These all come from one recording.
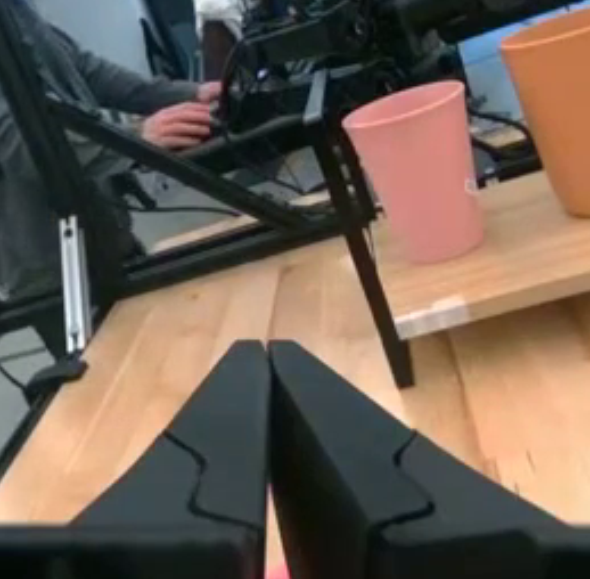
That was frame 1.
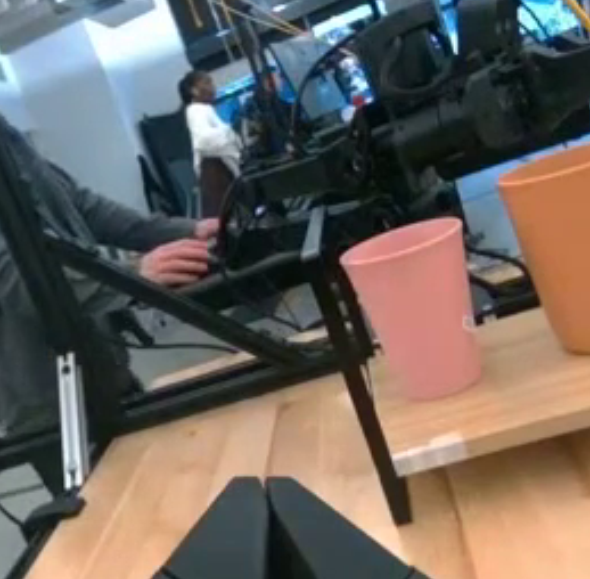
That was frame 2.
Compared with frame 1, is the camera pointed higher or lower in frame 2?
higher
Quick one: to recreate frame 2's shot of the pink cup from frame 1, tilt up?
yes
